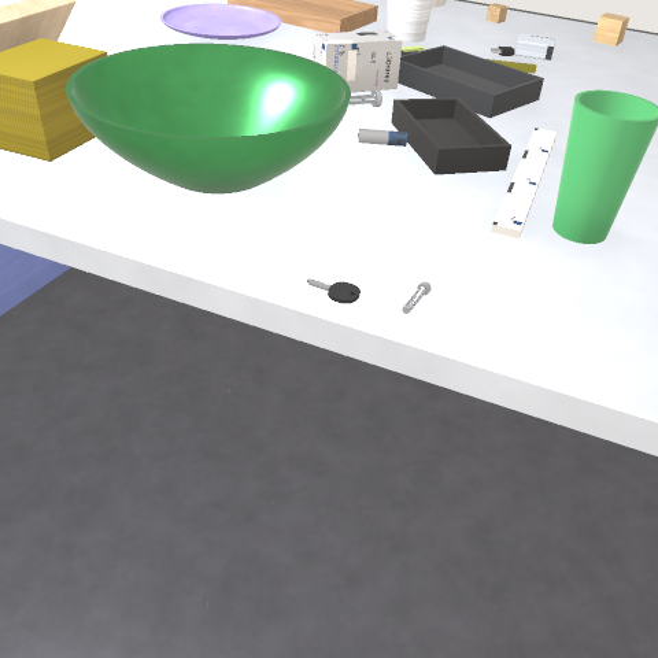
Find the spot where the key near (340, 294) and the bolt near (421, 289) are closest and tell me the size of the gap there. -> Around 1.3 inches.
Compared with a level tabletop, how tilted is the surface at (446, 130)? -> Around 0°.
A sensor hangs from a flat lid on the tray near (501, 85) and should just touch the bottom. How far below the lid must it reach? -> Around 0.9 inches.
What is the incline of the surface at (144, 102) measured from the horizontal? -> Around 47°.
